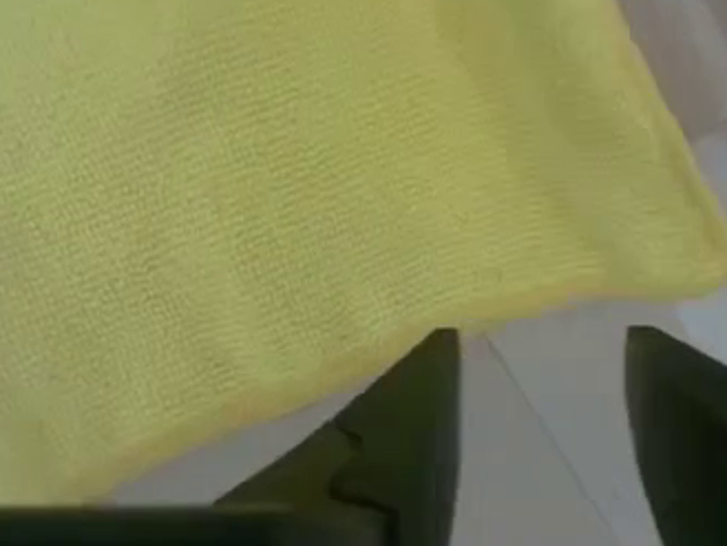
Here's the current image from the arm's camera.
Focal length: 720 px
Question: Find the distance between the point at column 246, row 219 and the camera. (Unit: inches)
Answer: 6.1 in.

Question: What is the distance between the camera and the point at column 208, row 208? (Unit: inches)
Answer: 6.1 in.

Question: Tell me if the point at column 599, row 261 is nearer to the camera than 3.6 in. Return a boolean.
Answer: False

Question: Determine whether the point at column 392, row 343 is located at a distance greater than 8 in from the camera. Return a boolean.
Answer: False

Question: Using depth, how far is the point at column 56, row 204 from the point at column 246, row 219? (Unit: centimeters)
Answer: 3.8 cm.

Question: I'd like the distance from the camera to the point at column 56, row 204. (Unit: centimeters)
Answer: 15.8 cm.

